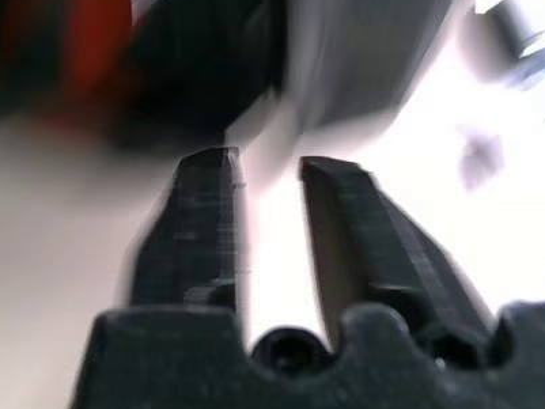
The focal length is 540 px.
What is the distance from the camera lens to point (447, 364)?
2.80 inches

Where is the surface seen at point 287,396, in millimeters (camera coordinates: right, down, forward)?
(1, 19, 56)

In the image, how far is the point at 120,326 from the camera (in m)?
0.06

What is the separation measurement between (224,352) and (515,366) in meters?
0.03

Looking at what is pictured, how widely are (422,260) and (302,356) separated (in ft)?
0.07

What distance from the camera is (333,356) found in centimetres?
6.4

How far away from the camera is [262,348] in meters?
0.07

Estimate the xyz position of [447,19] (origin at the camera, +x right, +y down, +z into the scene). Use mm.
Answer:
(43, -46, 133)

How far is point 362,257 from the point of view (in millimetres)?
75

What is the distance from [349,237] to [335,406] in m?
0.03

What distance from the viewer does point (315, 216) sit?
9.2 cm

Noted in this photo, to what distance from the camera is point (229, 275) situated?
2.77 inches

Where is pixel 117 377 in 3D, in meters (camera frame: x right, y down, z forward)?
(-0.016, 0.017, 0.055)

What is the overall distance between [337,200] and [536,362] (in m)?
0.04

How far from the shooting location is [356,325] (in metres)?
0.07

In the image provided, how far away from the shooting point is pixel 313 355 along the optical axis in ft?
0.22
